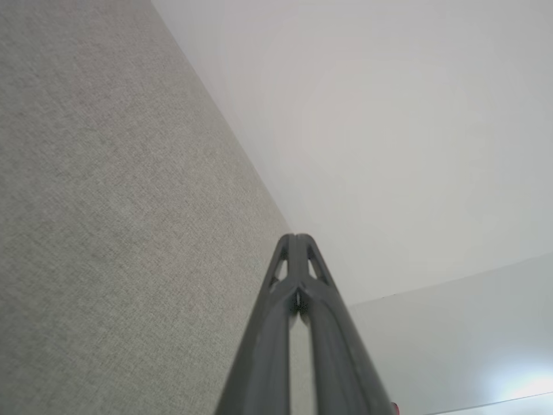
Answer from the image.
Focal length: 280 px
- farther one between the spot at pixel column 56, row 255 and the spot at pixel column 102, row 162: The spot at pixel column 102, row 162.
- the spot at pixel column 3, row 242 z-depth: 0.133 m.
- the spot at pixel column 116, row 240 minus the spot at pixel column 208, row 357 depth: -0.029 m.
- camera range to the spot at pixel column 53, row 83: 0.179 m.
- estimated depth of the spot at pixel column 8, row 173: 0.142 m.
